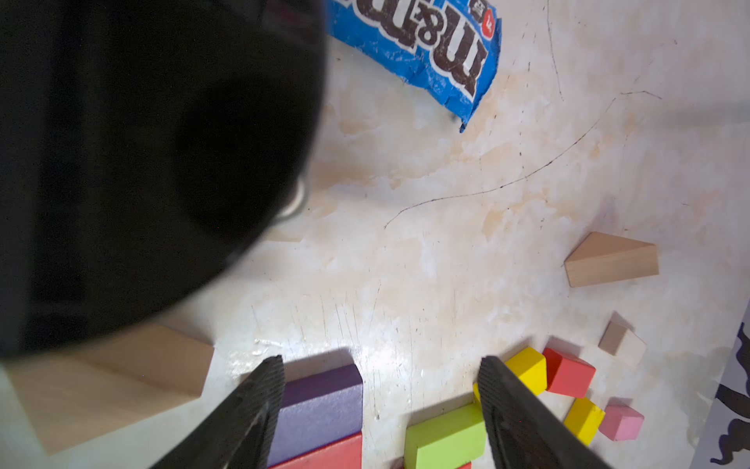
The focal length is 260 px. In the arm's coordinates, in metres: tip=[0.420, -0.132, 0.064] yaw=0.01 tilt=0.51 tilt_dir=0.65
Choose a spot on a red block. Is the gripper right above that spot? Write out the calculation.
Red block: pixel (568, 372)
Where the gripper would land: (337, 309)
Offset right in the image ≈ 0.194 m
Offset up in the image ≈ -0.088 m
Image right, in the arm's axes = (cos(yaw), sin(yaw)) = (cos(0.01), sin(0.01)) = (1.000, 0.010)
Image up, in the arm's axes = (-sin(yaw), cos(yaw)) = (-0.010, 1.000)
Move = offset right × image right + offset up × image up = 0.194 × (1.000, 0.010) + (-0.088) × (-0.010, 1.000) = (0.195, -0.086) m
Target = tip + move = (0.420, -0.132) + (0.195, -0.086) = (0.615, -0.218) m
Length of the move = √(0.195² + (-0.086)²) = 0.213 m
Lined up (within 0.02 m)? 0.213 ≥ 0.02, so no
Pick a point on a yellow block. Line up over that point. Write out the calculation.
Yellow block: pixel (584, 417)
Where the gripper would land: (337, 309)
Offset right in the image ≈ 0.237 m
Offset up in the image ≈ -0.151 m
Image right, in the arm's axes = (cos(yaw), sin(yaw)) = (cos(0.01), sin(0.01)) = (1.000, 0.010)
Image up, in the arm's axes = (-sin(yaw), cos(yaw)) = (-0.010, 1.000)
Move = offset right × image right + offset up × image up = 0.237 × (1.000, 0.010) + (-0.151) × (-0.010, 1.000) = (0.239, -0.149) m
Target = tip + move = (0.420, -0.132) + (0.239, -0.149) = (0.659, -0.281) m
Length of the move = √(0.239² + (-0.149)²) = 0.282 m
Already lined up (within 0.02 m)? 0.282 ≥ 0.02, so no
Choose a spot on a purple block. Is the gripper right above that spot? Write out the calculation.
Purple block: pixel (321, 406)
Where the gripper would land: (337, 309)
Offset right in the image ≈ -0.013 m
Offset up in the image ≈ -0.041 m
Image right, in the arm's axes = (cos(yaw), sin(yaw)) = (cos(0.01), sin(0.01)) = (1.000, 0.010)
Image up, in the arm's axes = (-sin(yaw), cos(yaw)) = (-0.010, 1.000)
Move = offset right × image right + offset up × image up = -0.013 × (1.000, 0.010) + (-0.041) × (-0.010, 1.000) = (-0.013, -0.041) m
Target = tip + move = (0.420, -0.132) + (-0.013, -0.041) = (0.407, -0.173) m
Length of the move = √((-0.013)² + (-0.041)²) = 0.043 m
Lined up (within 0.02 m)? 0.043 ≥ 0.02, so no
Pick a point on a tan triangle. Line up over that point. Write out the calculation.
Tan triangle: pixel (600, 245)
Where the gripper would land: (337, 309)
Offset right in the image ≈ 0.215 m
Offset up in the image ≈ 0.013 m
Image right, in the arm's axes = (cos(yaw), sin(yaw)) = (cos(0.01), sin(0.01)) = (1.000, 0.010)
Image up, in the arm's axes = (-sin(yaw), cos(yaw)) = (-0.010, 1.000)
Move = offset right × image right + offset up × image up = 0.215 × (1.000, 0.010) + 0.013 × (-0.010, 1.000) = (0.215, 0.015) m
Target = tip + move = (0.420, -0.132) + (0.215, 0.015) = (0.635, -0.117) m
Length of the move = √(0.215² + 0.015²) = 0.216 m
Already lined up (within 0.02 m)? 0.216 ≥ 0.02, so no
